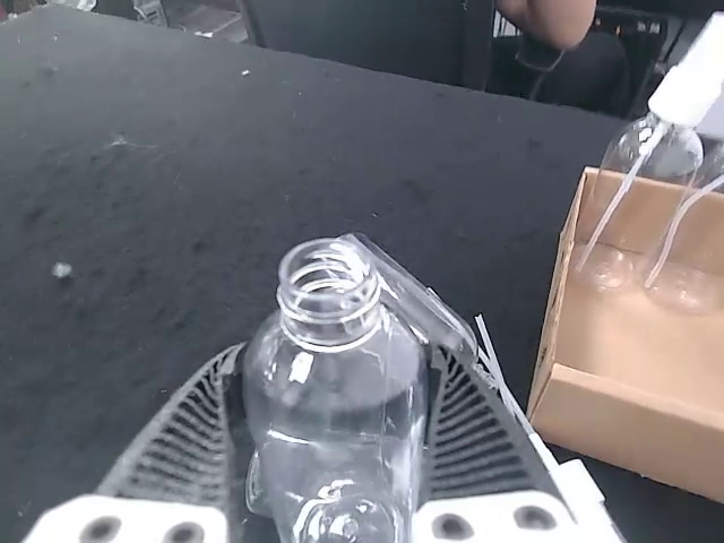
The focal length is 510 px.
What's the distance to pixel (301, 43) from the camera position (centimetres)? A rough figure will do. 76 cm.
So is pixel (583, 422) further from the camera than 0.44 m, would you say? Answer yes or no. No.
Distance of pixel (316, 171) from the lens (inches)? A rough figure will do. 18 in.
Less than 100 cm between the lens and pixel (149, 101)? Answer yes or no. Yes.
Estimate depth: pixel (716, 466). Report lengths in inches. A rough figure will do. 9 in.
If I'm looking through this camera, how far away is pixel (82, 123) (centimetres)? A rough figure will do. 52 cm.
